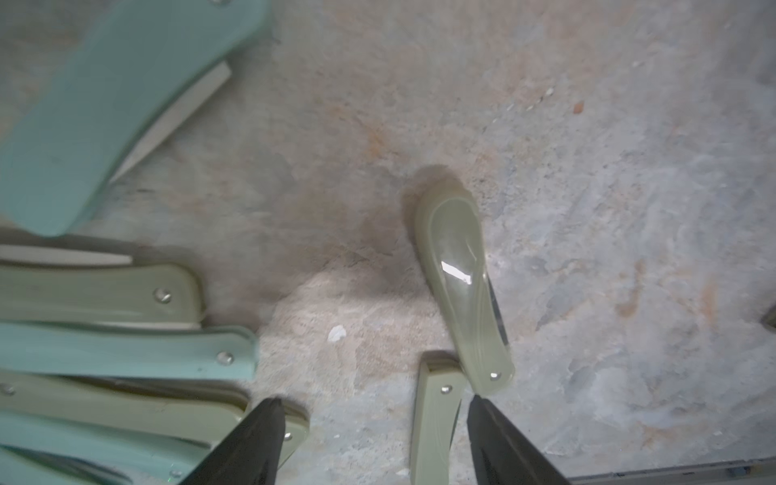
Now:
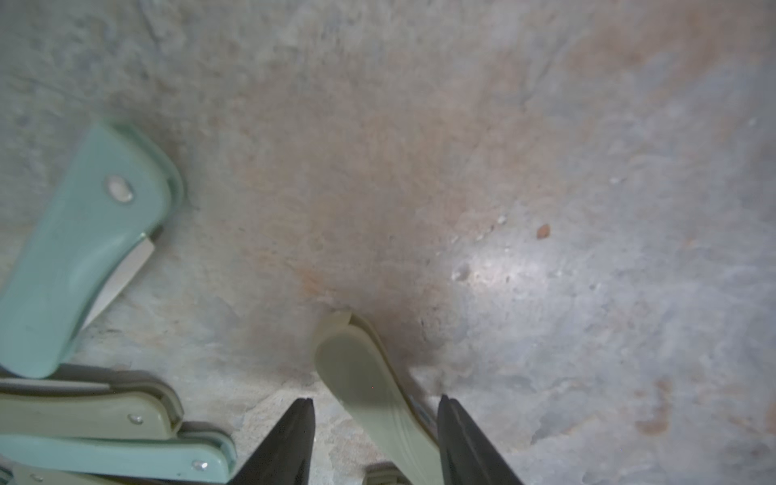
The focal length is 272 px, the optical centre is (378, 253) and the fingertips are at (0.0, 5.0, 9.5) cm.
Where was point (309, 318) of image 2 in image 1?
[366, 185]
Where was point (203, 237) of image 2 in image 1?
[277, 78]
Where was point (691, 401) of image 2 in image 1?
[656, 283]
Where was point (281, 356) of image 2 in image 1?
[330, 230]
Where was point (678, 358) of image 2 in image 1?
[653, 240]
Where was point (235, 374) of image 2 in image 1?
[277, 252]
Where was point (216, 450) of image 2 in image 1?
[245, 342]
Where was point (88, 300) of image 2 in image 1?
[136, 135]
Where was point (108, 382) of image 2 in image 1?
[130, 255]
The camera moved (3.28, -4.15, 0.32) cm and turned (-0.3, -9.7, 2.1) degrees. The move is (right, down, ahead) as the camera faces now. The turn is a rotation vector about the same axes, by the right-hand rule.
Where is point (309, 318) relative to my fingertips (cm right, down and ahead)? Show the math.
In image 1: (366, 185)
Lens distortion: small
Corrected for the turn = (366, 185) rotated by (0.3, 9.7, -2.1) degrees = (410, 183)
Shift in y = 183 - 318 = -135 px
Pixels from centre = 183 - 253 = -70 px
Depth = (focal length * move down - pixels from centre * move ahead) / shift = (272 * (-4.15) - (-70) * 0.32) / (-135) = (-1128.8 - (-22.4)) / (-135) = -1106.4 / (-135) = 8.2 cm
Right of the camera ~ -2.1 cm
Down from the camera ~ 1.8 cm
From the fingertips = (right, down, depth) - fingertips = (-2.1, 1.8, 8.2) - (0.0, 5.0, 9.5) = (-2.1, -3.2, -1.3) cm
Between the fingers? no
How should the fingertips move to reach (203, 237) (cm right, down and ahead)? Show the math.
In image 1: (277, 78)
Lens distortion: small
Corrected for the turn = (277, 78) rotated by (0.3, 9.7, -2.1) degrees = (321, 87)
Shift in y = 87 - 237 = -150 px
Pixels from centre = 87 - 253 = -166 px
Depth = (focal length * move down - pixels from centre * move ahead) / shift = (272 * (-4.15) - (-166) * 0.32) / (-150) = (-1128.8 - (-53.12)) / (-150) = -1075.68 / (-150) = 7.2 cm
Right of the camera = (x - centre x) * depth / focal length = (203 - 378) * 7.2 / 272 = -4.6 cm
Down from the camera = (y - centre y) * depth / focal length = (237 - 253) * 7.2 / 272 = -0.4 cm
From the fingertips = (right, down, depth) - fingertips = (-4.6, -0.4, 7.2) - (0.0, 5.0, 9.5) = (-4.6, -5.4, -2.3) cm
Between the fingers? no
